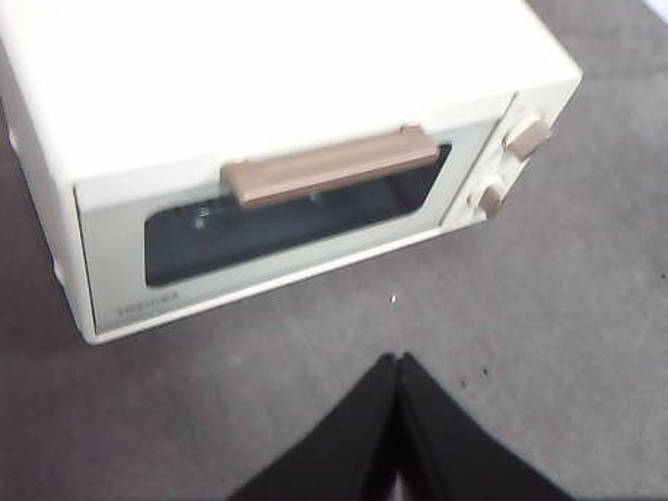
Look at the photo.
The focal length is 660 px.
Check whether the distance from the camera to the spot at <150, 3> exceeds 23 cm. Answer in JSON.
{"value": true}

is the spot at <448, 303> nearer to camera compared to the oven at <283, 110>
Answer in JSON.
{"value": false}

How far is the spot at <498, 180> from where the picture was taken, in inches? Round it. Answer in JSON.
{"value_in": 21}

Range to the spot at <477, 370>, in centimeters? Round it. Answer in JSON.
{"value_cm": 55}

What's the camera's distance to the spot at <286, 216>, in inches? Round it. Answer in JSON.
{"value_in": 18}

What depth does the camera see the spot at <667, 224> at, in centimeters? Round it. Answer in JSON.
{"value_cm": 70}

